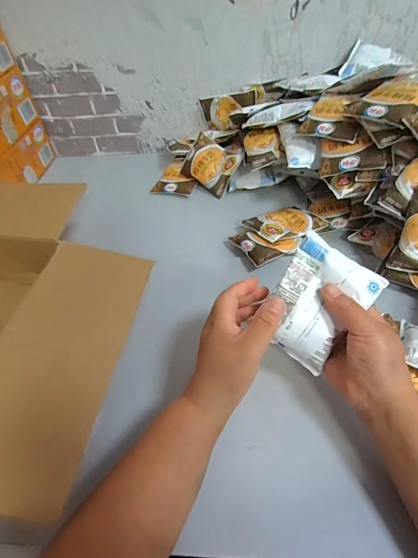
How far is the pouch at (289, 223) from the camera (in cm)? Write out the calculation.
Edges: (241, 223), (328, 225)
Actual span ≈ 15.6 cm
Span in the image = √((328 - 241)² + (225 - 223)²) = 87 px
Focal length ≈ 330 px
Distance = focal length × actual span / span in the image = 330 × 15.6 / 87 = 59.2 cm
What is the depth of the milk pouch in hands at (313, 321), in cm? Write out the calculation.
Edges: (350, 259), (282, 349)
Actual span ≈ 12.2 cm
Span in the image = √((350 - 282)² + (349 - 259)²) = 113 px
Distance = focal length × actual span / span in the image = 330 × 12.2 / 113 = 35.6 cm
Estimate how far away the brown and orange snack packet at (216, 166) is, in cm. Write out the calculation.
Edges: (238, 142), (210, 193)
Actual span ≈ 12.4 cm
Span in the image = √((238 - 210)² + (193 - 142)²) = 58 px
Distance = focal length × actual span / span in the image = 330 × 12.4 / 58 = 70.6 cm
